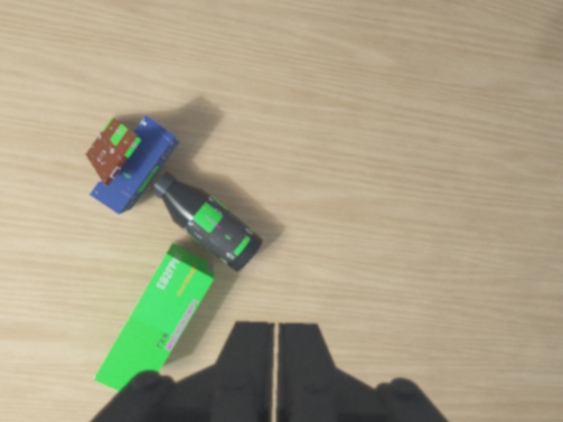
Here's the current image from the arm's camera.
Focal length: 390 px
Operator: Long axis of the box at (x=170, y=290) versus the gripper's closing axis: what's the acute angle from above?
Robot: 60°.
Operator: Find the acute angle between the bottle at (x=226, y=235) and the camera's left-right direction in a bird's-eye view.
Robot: 41°.
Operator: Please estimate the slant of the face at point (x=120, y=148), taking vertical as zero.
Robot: 29°.
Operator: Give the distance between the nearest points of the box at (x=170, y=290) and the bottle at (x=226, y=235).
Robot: 1.4 centimetres.
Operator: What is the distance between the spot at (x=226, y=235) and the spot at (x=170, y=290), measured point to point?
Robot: 8.3 centimetres.
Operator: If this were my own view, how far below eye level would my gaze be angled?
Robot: 79°.
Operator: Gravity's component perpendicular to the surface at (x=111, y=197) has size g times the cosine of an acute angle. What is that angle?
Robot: 0°.
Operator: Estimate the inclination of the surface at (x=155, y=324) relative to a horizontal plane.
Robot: 0°.
